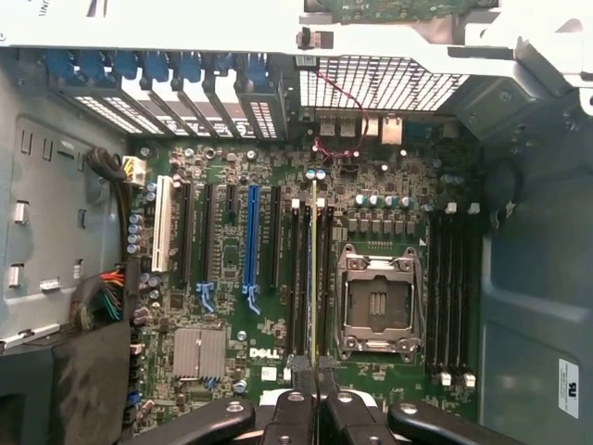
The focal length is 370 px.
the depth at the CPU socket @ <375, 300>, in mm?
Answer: approximately 329 mm
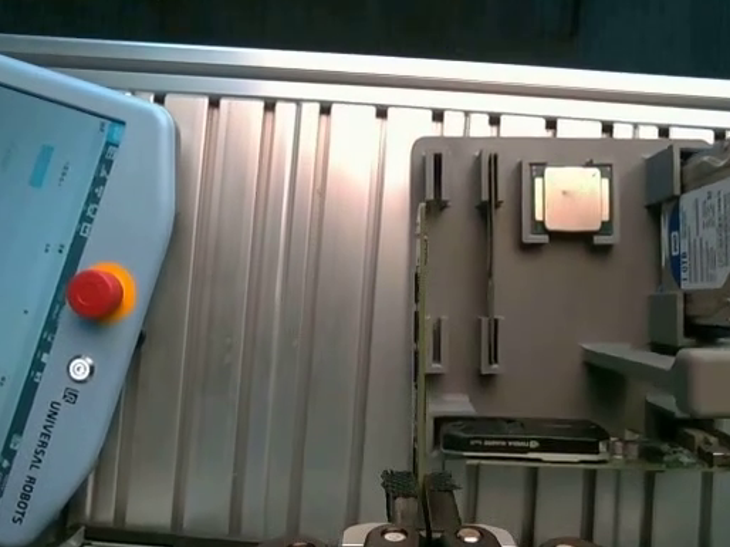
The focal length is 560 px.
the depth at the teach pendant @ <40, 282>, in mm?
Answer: approximately 366 mm
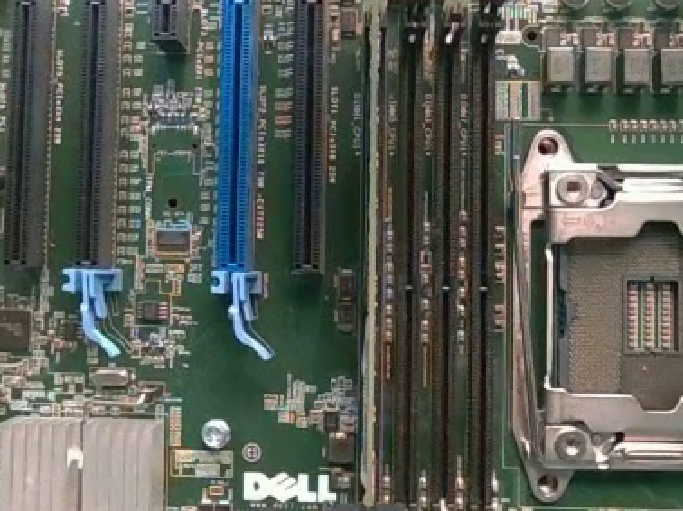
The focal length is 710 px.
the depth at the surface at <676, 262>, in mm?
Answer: approximately 198 mm
